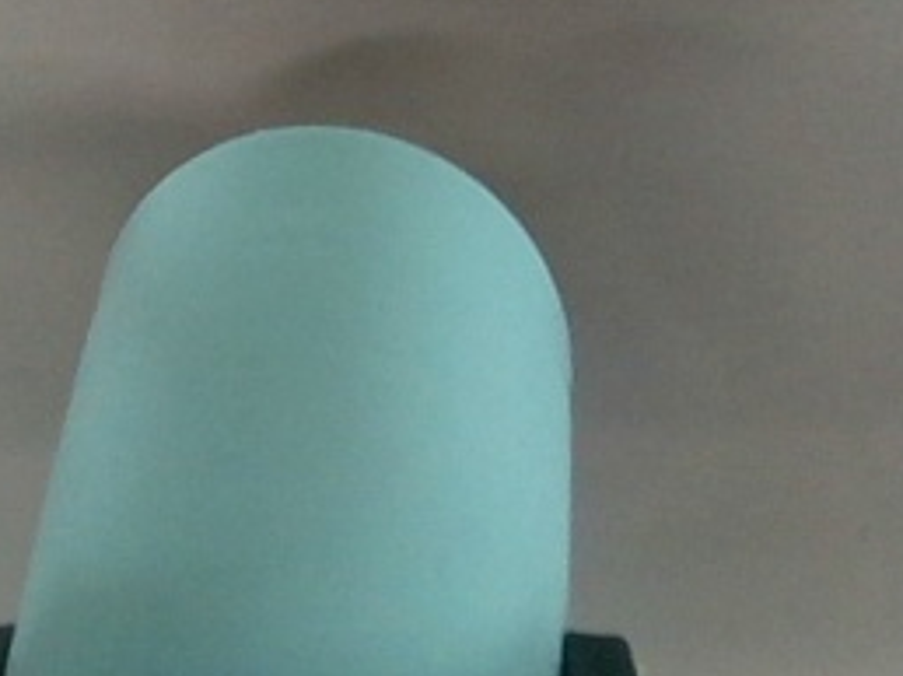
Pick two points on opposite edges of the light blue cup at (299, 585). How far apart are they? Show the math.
Physical size ≈ 5.6 cm
Edge pixels: (31, 575), (566, 595)
Size in the image = √((566 − 31)² + (595 − 575)²) = 535 px
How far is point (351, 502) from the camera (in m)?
0.129
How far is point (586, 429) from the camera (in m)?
0.262
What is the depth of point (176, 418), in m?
0.143
